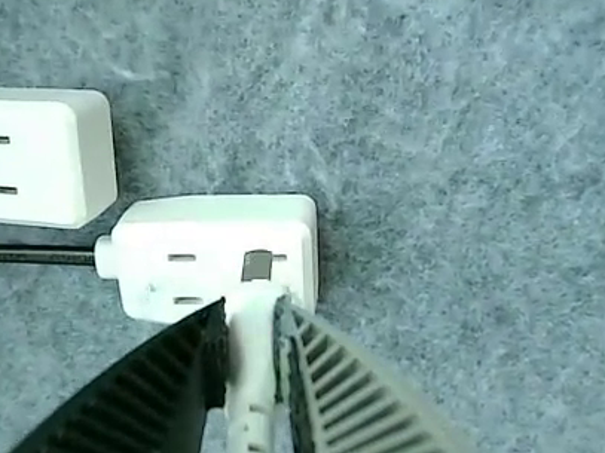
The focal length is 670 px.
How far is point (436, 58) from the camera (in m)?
0.160
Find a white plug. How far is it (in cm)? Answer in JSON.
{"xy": [21, 156], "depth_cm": 15.3}
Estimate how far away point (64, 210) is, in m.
0.156
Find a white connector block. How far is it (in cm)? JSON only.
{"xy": [176, 250], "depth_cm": 16.2}
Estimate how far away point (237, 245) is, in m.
0.159
